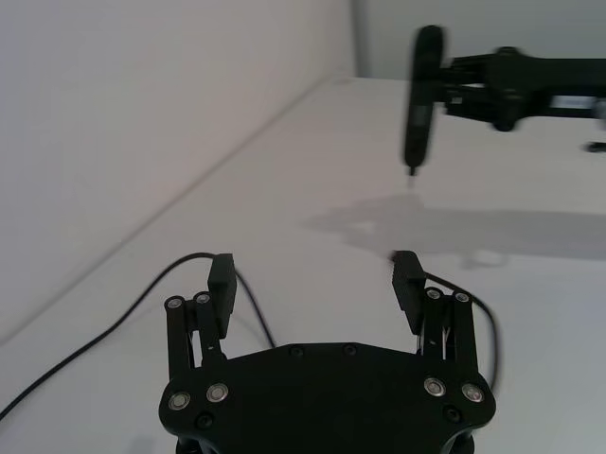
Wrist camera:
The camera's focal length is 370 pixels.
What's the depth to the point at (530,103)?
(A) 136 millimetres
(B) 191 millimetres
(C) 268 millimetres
(C)
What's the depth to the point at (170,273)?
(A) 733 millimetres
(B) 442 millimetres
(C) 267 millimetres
(B)
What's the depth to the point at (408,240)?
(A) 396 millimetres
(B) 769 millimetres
(A)
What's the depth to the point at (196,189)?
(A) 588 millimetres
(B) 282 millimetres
(A)
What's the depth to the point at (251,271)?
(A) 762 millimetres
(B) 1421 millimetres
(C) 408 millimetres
(C)
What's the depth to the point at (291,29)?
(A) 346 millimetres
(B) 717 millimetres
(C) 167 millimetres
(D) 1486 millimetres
(B)
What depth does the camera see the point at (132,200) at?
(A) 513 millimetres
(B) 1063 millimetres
(A)
